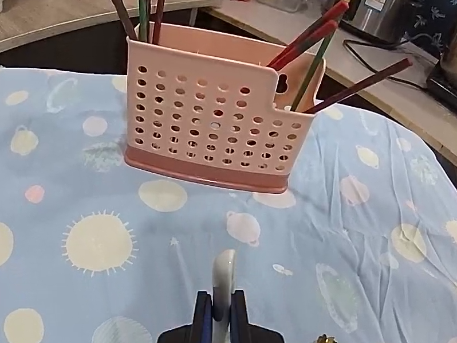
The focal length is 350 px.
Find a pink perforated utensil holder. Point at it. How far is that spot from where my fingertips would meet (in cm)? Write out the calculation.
Where the fingertips would meet: pixel (219, 301), depth ~ 13.1 cm
Pink perforated utensil holder: pixel (208, 117), depth ~ 32.2 cm
Ahead = object depth - fingertip depth = 32.2 - 13.1 = 19.1 cm
Right of the fingertips ~ -1.1 cm
Down from the fingertips ~ -12.0 cm
Distance = sqrt(ahead**2 + right**2 + down**2) = sqrt(19.1**2 + (-1.1)**2 + (-12.0)**2) = 22.6 cm
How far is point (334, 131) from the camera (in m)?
0.477
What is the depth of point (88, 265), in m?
0.286
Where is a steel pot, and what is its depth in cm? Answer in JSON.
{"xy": [386, 3], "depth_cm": 72.0}
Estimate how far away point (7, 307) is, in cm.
24.1
